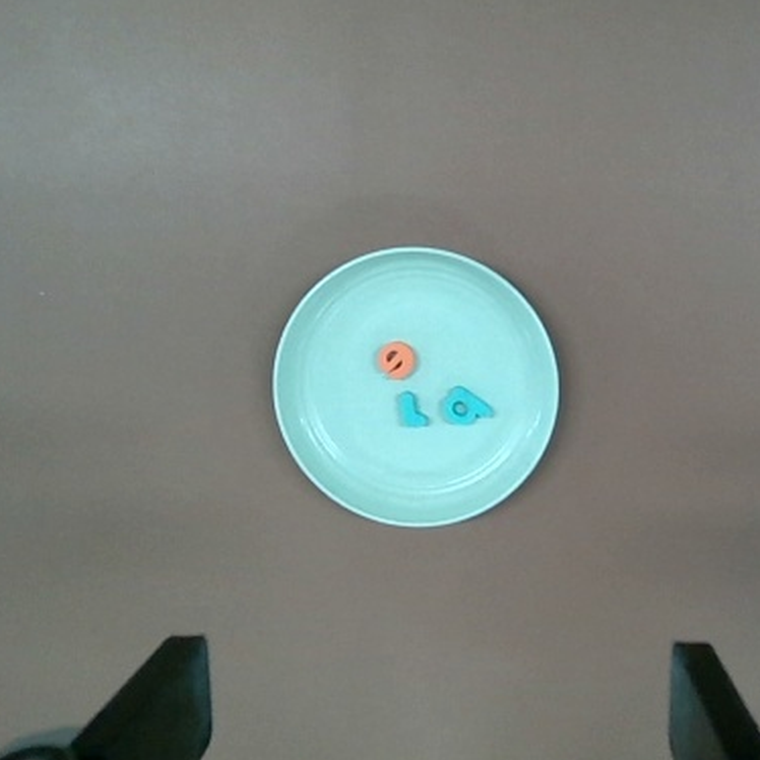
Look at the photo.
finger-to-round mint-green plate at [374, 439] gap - 41.4 centimeters
